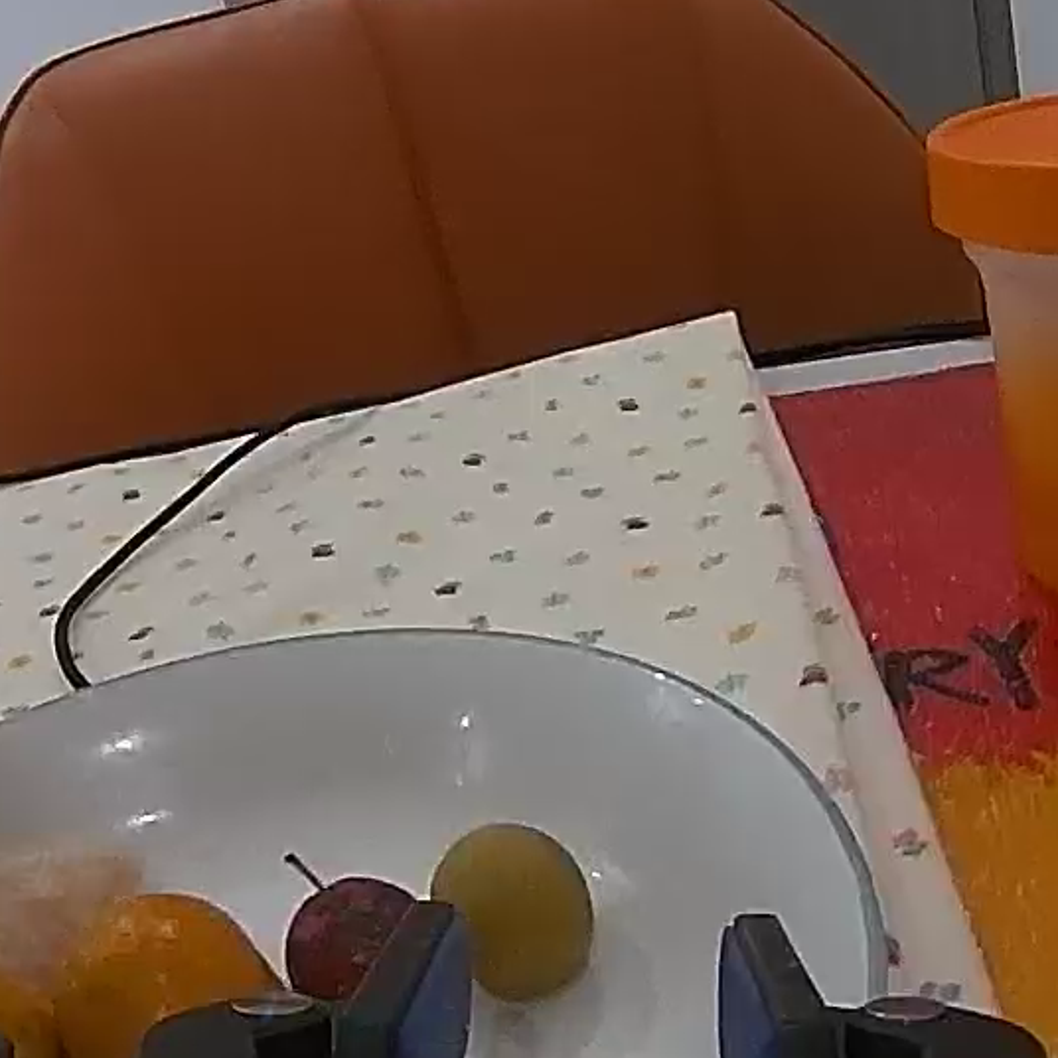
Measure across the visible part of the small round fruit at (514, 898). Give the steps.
Physical size ≈ 2.9 cm
Edges: (477, 830), (562, 988)
Size in pixels = sqrt((562 - 477)^2 + (988 - 830)^2) = 179 px
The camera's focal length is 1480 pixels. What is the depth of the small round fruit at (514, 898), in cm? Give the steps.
Distance from the camera = focal length * physical size / size in pixels = 1480 * 2.9 / 179 = 24.0 cm
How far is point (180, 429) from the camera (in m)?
0.607
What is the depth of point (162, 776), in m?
0.279
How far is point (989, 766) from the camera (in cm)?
28.6
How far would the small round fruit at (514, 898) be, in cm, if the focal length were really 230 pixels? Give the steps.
Distance from the camera = focal length * physical size / size in pixels = 230 * 2.9 / 179 = 3.7 cm
